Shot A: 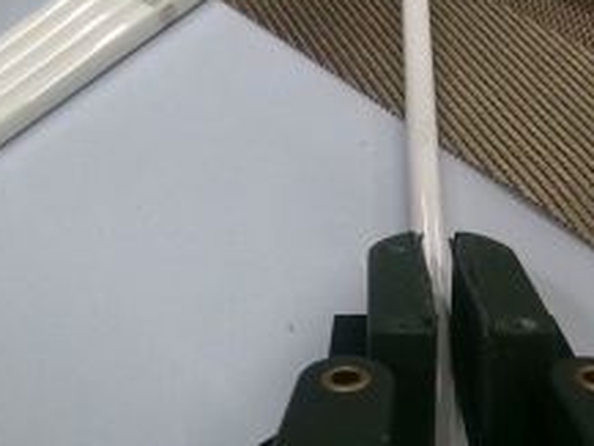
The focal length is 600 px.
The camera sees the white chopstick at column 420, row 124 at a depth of 0.132 m.
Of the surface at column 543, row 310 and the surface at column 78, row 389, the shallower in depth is the surface at column 543, row 310.
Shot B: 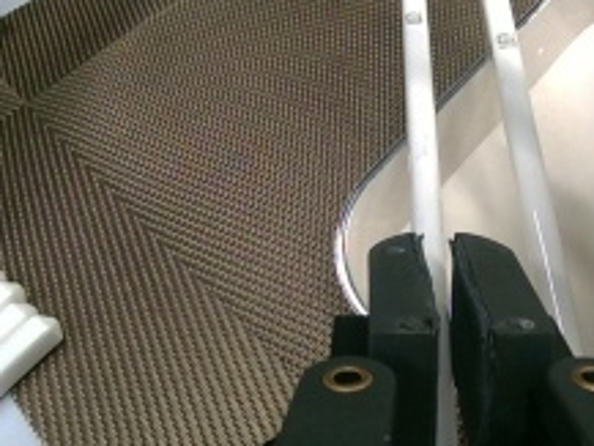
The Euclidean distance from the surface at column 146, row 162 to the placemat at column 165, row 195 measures 0.015 m.
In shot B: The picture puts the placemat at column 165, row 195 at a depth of 0.173 m.
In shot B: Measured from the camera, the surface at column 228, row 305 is 0.148 m away.
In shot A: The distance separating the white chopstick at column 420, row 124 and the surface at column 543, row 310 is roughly 0.069 m.
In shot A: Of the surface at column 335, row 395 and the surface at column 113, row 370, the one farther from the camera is the surface at column 113, row 370.
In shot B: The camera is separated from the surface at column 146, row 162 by 0.182 m.
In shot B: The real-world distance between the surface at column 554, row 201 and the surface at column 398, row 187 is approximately 0.041 m.
